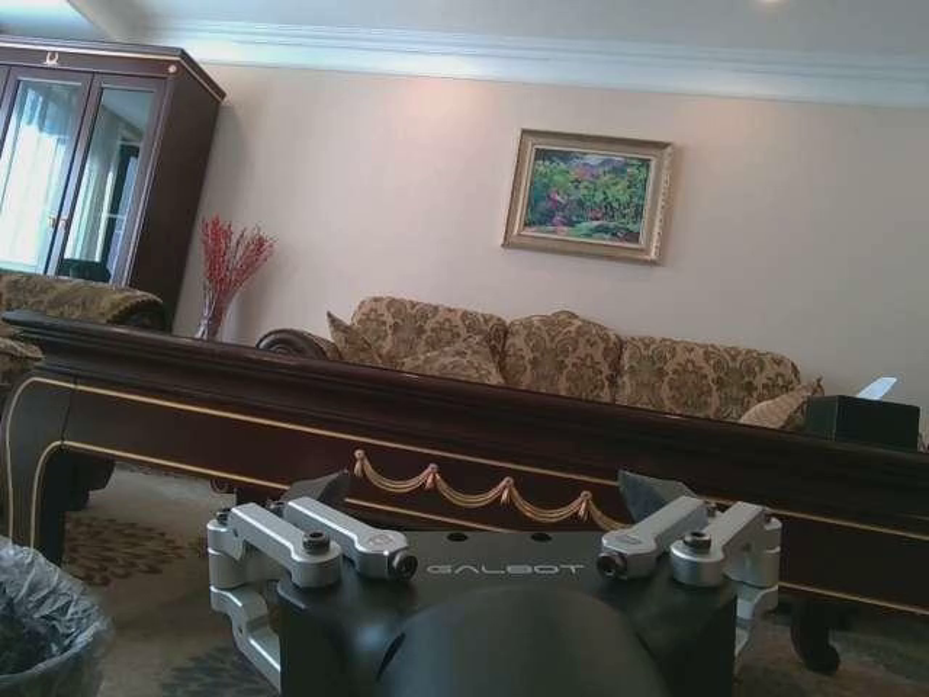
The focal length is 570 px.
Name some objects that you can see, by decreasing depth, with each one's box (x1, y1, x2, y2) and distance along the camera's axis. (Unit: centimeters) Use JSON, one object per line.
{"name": "red dried flower", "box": [202, 216, 274, 308], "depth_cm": 309.3}
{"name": "dark wooden cabinet", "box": [0, 36, 225, 314], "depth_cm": 304.0}
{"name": "glass vase", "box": [195, 296, 228, 341], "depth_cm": 301.0}
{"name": "framed painting", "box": [504, 131, 674, 263], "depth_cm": 297.1}
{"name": "patterned cushion", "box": [353, 296, 507, 366], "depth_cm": 270.2}
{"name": "patterned cushion", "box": [502, 311, 623, 402], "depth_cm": 259.5}
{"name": "brown floral sofa", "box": [258, 296, 803, 421], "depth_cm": 259.4}
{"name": "patterned cushion", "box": [399, 337, 504, 385], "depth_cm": 249.8}
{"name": "patterned cushion", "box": [615, 337, 800, 421], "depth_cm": 248.2}
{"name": "patterned cushion", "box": [327, 312, 385, 367], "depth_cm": 227.0}
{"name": "patterned cushion", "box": [739, 379, 822, 428], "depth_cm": 203.6}
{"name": "patterned cushion", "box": [782, 378, 824, 431], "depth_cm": 194.3}
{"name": "brown floral sofa", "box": [0, 270, 167, 508], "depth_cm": 166.9}
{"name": "patterned cushion", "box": [0, 272, 164, 324], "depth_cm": 166.8}
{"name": "black tissue box", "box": [804, 395, 920, 450], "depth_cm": 92.5}
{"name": "trash can", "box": [0, 537, 113, 697], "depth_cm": 42.6}

